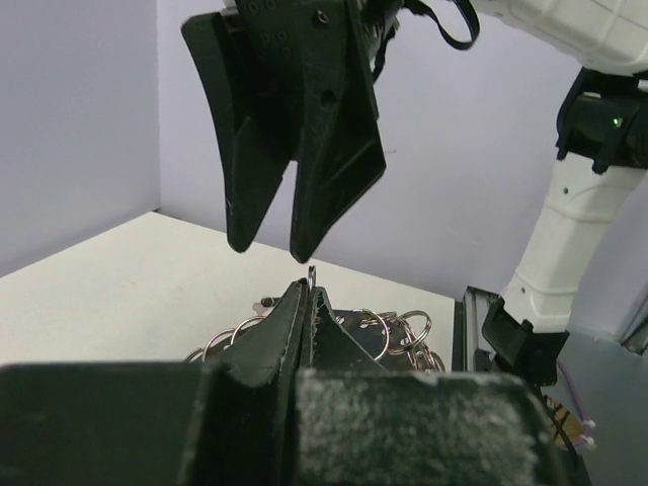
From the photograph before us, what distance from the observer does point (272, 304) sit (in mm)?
666

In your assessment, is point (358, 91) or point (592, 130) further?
point (592, 130)

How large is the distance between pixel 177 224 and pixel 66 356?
16.94 inches

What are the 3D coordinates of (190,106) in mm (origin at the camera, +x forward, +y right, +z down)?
(852, -282, -302)

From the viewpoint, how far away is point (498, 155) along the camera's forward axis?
0.698 m

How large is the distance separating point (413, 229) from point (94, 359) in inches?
23.05

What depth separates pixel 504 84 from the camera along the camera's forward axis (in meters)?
0.655

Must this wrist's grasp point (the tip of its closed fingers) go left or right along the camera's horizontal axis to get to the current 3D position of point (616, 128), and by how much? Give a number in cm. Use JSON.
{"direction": "right", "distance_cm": 26.7}

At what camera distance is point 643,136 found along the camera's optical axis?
33.9cm

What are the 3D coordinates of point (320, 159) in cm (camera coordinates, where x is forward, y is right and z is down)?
(19.3, -0.1, -4.3)

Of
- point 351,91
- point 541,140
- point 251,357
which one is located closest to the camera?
point 251,357

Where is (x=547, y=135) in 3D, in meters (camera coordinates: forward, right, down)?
(0.663, 0.379, -0.189)

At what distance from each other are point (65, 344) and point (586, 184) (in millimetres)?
637

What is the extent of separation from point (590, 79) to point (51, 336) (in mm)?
694

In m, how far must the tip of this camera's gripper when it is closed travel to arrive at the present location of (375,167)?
0.107

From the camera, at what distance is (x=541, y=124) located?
0.660 meters

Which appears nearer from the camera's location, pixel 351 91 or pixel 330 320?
pixel 330 320

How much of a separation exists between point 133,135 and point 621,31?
0.816m

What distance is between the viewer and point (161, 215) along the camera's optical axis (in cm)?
91.6

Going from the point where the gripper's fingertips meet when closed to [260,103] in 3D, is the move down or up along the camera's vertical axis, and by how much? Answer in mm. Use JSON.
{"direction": "up", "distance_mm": 99}

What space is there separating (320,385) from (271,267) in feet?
2.464

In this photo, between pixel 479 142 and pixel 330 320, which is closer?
pixel 330 320

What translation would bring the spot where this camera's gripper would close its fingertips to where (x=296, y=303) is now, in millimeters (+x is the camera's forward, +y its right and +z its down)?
(-30, -3, 0)

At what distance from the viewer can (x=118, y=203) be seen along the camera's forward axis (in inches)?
32.97

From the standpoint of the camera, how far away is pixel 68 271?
26.15 inches

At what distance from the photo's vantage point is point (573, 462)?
0.469 metres

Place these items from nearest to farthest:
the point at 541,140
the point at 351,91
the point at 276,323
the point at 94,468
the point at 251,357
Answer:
the point at 94,468 < the point at 251,357 < the point at 276,323 < the point at 351,91 < the point at 541,140
